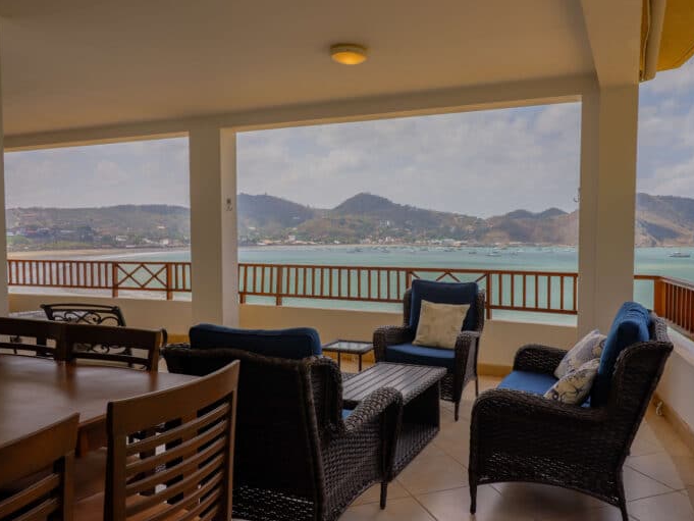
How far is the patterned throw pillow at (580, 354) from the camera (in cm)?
309.4
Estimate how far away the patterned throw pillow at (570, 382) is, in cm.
251.2
